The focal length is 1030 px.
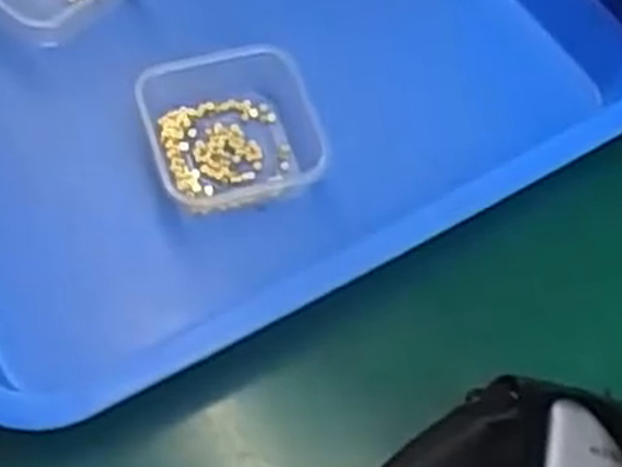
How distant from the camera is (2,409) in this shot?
15.83 inches

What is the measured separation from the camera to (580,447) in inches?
15.67

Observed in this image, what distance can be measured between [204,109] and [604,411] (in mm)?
238

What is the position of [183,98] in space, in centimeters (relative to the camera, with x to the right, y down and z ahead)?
(-6.4, -6.7, 51.1)

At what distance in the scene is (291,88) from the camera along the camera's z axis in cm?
51.4

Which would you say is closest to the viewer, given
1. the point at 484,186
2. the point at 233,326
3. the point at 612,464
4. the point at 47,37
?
the point at 612,464

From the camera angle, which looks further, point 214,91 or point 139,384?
point 214,91

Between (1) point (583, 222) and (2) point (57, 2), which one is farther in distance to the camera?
(1) point (583, 222)

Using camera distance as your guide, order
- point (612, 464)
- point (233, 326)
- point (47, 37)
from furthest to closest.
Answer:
point (47, 37), point (233, 326), point (612, 464)

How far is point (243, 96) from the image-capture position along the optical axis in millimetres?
517

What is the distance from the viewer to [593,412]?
1.336 ft

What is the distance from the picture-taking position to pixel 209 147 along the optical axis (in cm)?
50.5

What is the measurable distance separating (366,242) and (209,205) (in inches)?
2.96

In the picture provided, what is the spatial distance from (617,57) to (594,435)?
0.785 feet

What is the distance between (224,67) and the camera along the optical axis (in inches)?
19.82

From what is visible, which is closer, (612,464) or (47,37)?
(612,464)

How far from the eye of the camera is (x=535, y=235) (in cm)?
63.7

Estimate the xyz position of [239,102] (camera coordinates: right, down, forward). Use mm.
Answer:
(-36, -66, 517)

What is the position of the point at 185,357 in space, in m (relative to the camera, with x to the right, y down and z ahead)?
(-0.052, 0.051, 0.424)

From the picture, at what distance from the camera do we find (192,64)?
1.630 ft

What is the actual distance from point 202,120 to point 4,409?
0.178 metres

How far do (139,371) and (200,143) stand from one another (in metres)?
0.134
